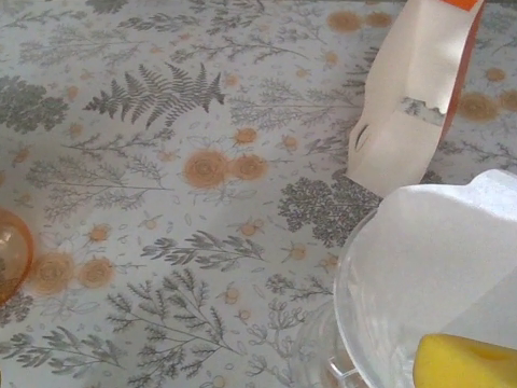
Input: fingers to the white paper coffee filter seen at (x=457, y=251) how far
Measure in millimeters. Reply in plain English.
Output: Measured from the fingertips, the white paper coffee filter seen at (x=457, y=251) is 145 millimeters away.
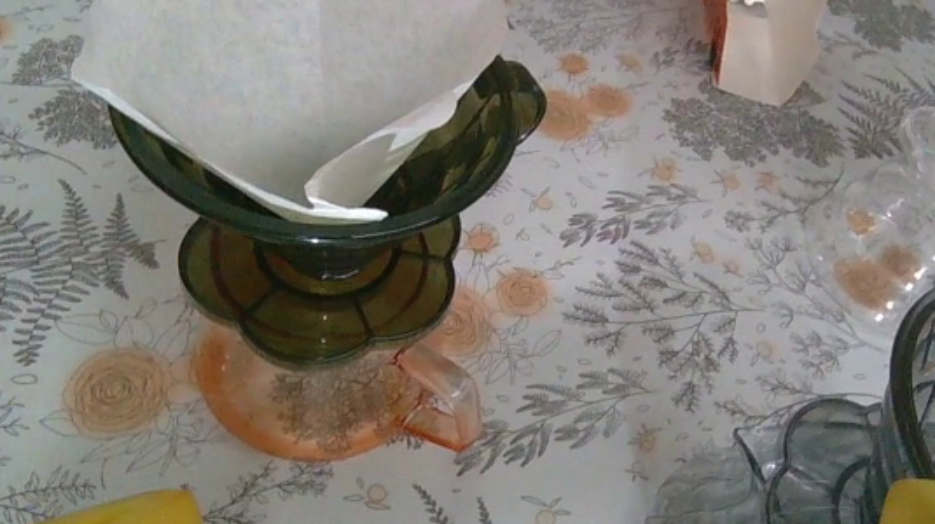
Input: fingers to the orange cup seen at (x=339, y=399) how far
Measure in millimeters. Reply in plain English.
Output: Measured from the fingertips, the orange cup seen at (x=339, y=399) is 228 millimeters away.
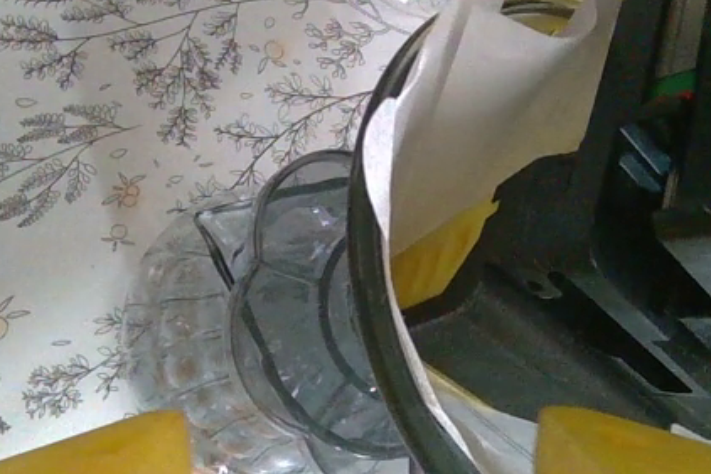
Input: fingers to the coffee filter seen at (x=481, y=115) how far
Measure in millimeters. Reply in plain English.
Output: Measured from the fingertips, the coffee filter seen at (x=481, y=115) is 57 millimeters away.
